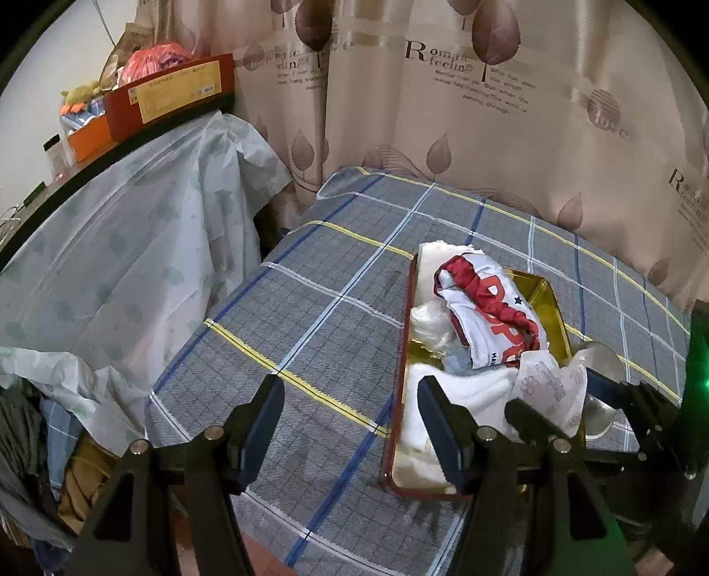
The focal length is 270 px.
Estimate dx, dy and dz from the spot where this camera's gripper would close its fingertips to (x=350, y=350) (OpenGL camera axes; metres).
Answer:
(0.001, -0.009, -0.136)

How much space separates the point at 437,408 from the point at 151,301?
0.711 metres

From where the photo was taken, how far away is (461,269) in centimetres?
21.7

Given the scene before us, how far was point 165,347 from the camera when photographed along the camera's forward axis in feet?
1.948

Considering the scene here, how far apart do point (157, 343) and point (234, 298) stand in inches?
18.61

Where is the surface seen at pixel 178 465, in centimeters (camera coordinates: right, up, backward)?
(-5.3, -4.9, -6.1)

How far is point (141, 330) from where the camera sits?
1.802ft

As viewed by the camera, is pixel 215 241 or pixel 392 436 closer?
pixel 392 436

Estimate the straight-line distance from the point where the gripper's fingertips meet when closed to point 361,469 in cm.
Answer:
11.7

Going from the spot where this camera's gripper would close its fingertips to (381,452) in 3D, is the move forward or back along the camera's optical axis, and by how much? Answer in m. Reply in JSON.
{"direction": "forward", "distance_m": 0.073}

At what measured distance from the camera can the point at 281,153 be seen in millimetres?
634

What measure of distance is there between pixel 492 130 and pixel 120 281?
33.28 inches

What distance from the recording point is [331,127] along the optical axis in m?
0.433

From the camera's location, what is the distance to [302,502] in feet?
0.558

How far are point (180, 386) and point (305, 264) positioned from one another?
21.2 cm

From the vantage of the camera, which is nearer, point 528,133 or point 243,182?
point 528,133

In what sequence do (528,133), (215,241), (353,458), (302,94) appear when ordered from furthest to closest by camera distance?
(215,241) > (302,94) > (528,133) > (353,458)

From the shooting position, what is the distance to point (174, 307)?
60.0cm

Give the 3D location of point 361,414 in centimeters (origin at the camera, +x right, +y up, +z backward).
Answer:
(1.0, -9.5, -22.6)

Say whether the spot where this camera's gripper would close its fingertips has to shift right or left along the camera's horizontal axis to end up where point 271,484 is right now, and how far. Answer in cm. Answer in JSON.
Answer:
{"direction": "left", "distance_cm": 6.3}

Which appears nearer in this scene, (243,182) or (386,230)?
(386,230)

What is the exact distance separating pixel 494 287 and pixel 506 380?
0.085 metres

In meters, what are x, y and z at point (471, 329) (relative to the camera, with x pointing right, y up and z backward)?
(0.096, -0.019, -0.200)

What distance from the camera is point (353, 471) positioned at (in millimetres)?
192

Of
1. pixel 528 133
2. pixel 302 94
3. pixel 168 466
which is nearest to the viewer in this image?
pixel 168 466

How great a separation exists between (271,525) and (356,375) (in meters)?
0.157

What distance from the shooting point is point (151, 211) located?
1.582ft
